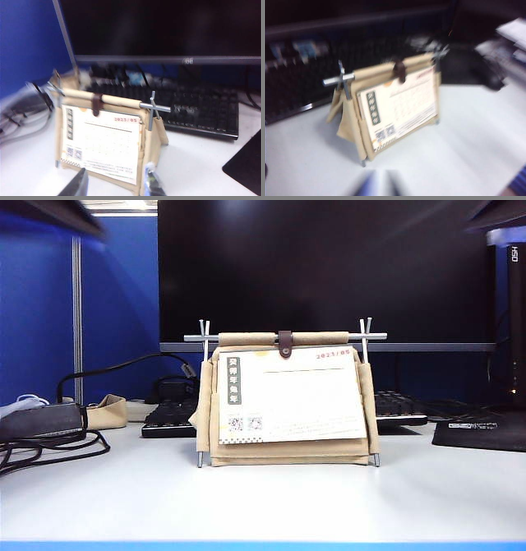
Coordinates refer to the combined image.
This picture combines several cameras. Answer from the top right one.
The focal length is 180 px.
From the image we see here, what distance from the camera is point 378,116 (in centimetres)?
30.6

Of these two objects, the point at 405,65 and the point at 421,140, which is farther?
the point at 421,140

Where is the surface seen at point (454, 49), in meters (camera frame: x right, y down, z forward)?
(0.209, -0.183, 0.694)

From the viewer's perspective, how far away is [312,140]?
1.114 ft

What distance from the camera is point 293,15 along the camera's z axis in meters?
0.333

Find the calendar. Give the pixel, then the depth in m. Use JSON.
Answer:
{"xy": [348, 127], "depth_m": 0.300}

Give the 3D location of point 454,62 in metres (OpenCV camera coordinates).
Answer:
(0.189, -0.122, 0.626)

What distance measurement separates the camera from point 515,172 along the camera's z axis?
0.359 meters

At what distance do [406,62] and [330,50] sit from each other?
0.275 m

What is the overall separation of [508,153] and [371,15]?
1.425 ft

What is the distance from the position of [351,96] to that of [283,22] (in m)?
0.199

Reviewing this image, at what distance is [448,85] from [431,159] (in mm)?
255

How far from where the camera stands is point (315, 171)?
30.0 cm

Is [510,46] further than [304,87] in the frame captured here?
Yes

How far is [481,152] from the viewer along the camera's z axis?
382 mm

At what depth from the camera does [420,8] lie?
548 mm

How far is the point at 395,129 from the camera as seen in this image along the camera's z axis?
337 millimetres

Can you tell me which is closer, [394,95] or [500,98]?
[394,95]
